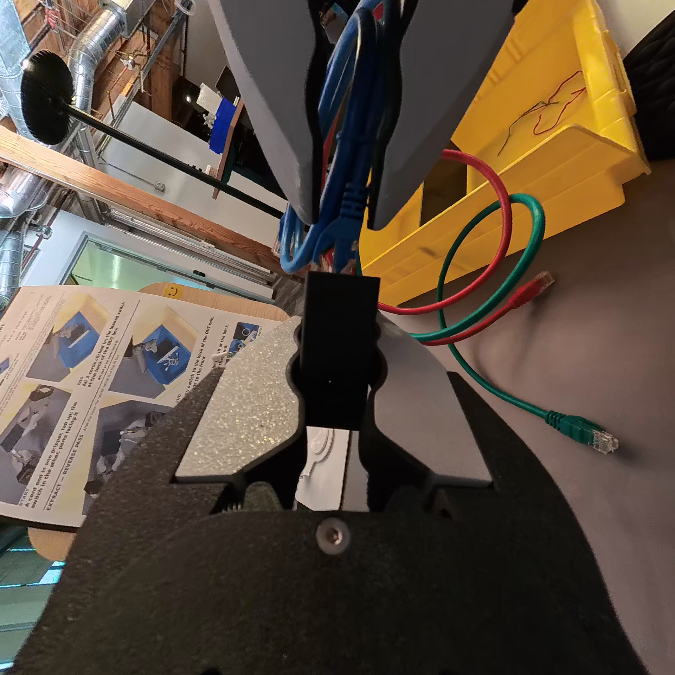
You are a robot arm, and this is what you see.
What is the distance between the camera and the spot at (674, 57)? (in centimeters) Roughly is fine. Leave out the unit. 20
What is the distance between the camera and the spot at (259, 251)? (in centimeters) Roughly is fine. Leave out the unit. 300
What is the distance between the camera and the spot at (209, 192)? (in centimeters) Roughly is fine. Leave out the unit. 488
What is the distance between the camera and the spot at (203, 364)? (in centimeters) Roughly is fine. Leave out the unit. 38
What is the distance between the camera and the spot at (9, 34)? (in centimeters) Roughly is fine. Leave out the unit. 192
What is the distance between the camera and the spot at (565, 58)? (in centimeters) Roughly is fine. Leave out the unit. 28
